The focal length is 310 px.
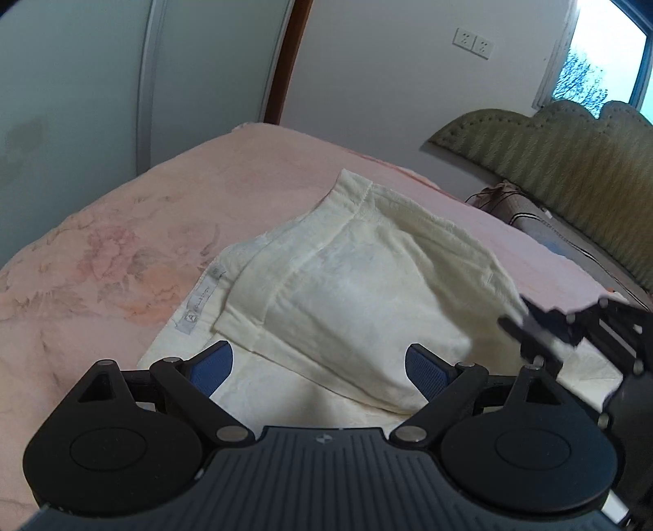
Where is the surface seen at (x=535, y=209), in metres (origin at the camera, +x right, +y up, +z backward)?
(0.855, 0.274, -1.000)

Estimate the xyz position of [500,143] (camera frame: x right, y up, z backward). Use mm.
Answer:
(794, 598, -1109)

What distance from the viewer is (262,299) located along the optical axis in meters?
0.233

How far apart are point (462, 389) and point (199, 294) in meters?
0.214

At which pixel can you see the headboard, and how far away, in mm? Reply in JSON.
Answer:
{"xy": [551, 163], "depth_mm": 1055}

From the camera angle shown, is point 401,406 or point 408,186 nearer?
point 401,406

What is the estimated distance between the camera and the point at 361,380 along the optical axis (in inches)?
8.44

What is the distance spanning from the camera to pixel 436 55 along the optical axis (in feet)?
3.357

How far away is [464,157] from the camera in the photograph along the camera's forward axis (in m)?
1.214

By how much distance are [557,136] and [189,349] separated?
5.106 ft

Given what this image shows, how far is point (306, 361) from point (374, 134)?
53.19 inches

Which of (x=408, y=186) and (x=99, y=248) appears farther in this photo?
(x=408, y=186)

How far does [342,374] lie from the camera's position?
218mm

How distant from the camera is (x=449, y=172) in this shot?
130.1cm

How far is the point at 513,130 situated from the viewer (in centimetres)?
105.7

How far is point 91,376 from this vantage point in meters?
0.077

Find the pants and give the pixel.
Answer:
[347,286]

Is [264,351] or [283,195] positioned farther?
[283,195]

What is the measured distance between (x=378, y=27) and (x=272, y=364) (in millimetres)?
1454
